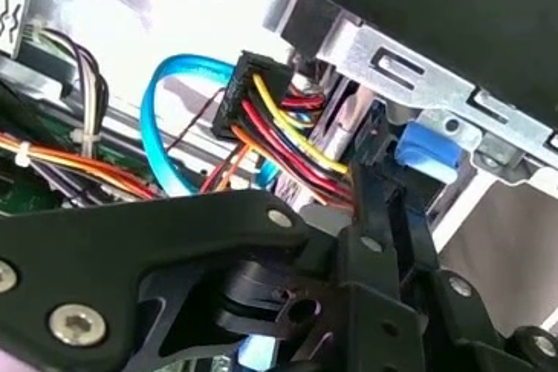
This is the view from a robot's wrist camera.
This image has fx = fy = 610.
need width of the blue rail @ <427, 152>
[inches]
0.4 inches
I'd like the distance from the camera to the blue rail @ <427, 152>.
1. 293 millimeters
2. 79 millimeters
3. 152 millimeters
3. 152 millimeters
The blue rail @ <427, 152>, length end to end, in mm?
17 millimeters
